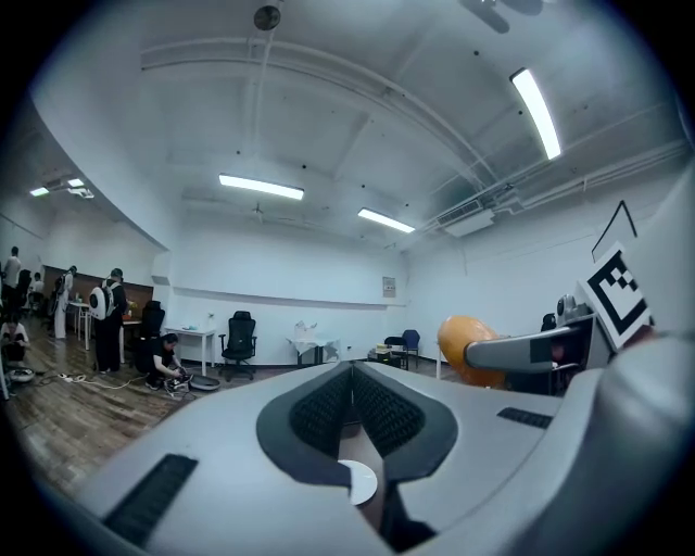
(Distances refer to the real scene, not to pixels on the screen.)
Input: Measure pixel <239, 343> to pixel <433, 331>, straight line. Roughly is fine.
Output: roughly 14 feet
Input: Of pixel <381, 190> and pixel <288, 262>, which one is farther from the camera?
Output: Pixel <288, 262>, it's more distant.
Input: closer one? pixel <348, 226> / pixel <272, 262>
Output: Pixel <272, 262> is nearer the lens.
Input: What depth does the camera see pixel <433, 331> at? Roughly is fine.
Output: That's 13 feet.
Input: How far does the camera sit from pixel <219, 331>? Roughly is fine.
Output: Pixel <219, 331> sits about 9 feet away.
